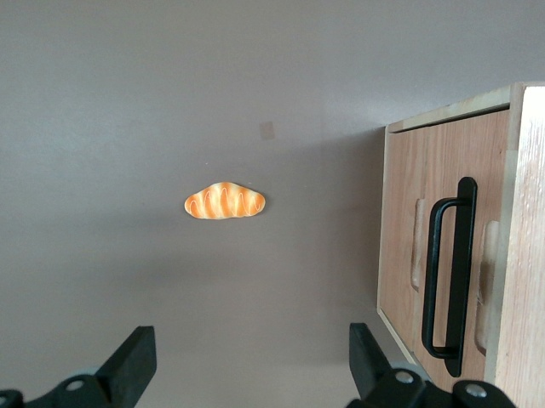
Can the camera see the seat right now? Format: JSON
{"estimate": false}

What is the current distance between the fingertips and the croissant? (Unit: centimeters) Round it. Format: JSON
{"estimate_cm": 40}

